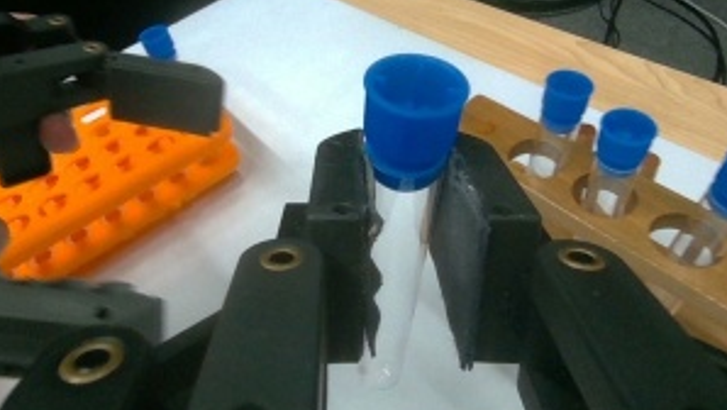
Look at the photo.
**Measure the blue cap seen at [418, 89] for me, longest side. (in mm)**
19 mm

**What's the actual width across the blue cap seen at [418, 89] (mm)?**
12 mm

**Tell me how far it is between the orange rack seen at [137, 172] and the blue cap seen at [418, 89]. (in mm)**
271 mm

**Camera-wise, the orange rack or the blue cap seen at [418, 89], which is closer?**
the blue cap

